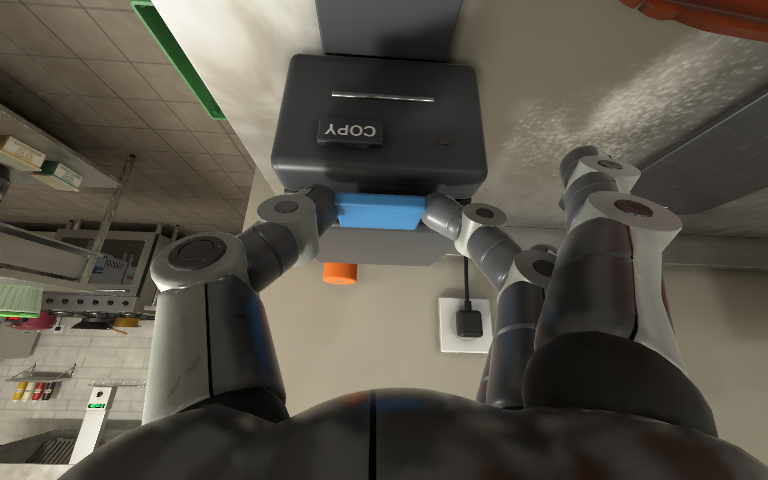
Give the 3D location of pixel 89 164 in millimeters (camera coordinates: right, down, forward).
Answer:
(-1550, -397, 1460)

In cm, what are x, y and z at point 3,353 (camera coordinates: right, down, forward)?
(-364.3, 108.7, 265.6)

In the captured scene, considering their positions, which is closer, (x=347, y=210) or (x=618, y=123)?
(x=347, y=210)

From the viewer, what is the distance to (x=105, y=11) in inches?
37.92

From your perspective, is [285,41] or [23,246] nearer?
[285,41]

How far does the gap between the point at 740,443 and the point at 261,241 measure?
715 millimetres

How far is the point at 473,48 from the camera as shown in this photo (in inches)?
7.77

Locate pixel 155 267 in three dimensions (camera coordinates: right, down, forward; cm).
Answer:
(-7.4, 0.9, 9.0)

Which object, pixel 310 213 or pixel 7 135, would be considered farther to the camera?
pixel 7 135

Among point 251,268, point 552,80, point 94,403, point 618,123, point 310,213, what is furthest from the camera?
point 94,403

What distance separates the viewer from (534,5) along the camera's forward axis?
0.171 metres

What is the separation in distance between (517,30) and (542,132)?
11.5 centimetres

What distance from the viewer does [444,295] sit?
46.1 centimetres

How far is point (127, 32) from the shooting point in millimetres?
1029

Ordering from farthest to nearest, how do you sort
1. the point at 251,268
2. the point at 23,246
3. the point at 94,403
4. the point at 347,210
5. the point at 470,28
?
the point at 94,403 → the point at 23,246 → the point at 470,28 → the point at 347,210 → the point at 251,268

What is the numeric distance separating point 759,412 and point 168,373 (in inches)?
29.91

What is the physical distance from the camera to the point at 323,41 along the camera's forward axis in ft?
0.628

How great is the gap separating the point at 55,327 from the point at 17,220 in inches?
46.28

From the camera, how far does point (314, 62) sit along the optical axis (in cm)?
19.6

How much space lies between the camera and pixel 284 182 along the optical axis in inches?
7.29

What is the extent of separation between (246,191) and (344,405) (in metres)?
2.385

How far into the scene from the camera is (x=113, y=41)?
3.484ft

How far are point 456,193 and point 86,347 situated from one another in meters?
4.408
